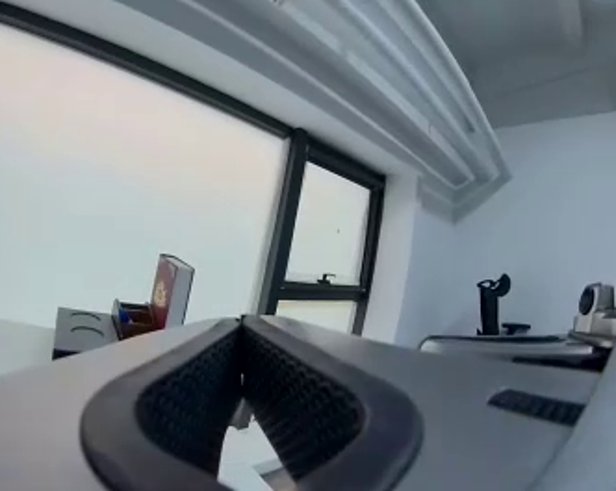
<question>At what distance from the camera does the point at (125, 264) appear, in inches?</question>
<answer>Around 38.8 inches.</answer>
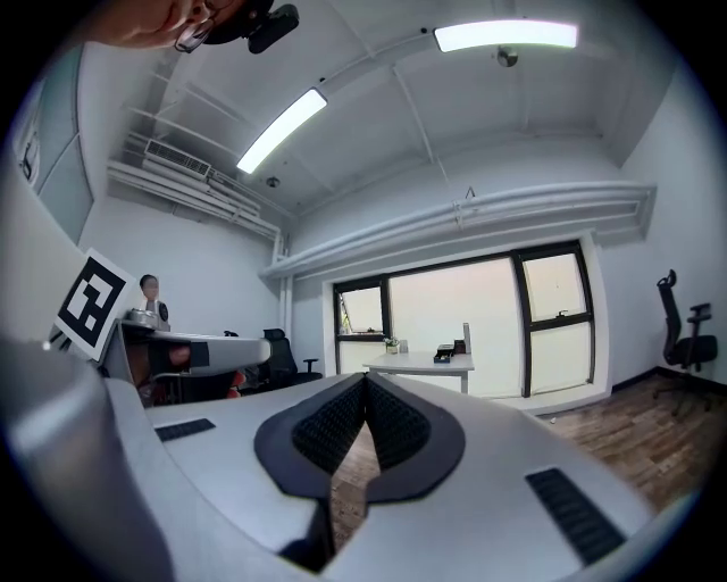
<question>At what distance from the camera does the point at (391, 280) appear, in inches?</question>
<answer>Around 94.9 inches.</answer>
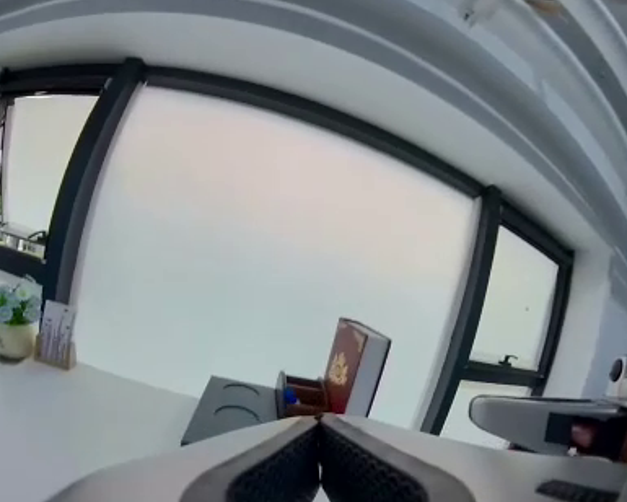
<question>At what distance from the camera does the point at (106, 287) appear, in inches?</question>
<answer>Around 29.4 inches.</answer>
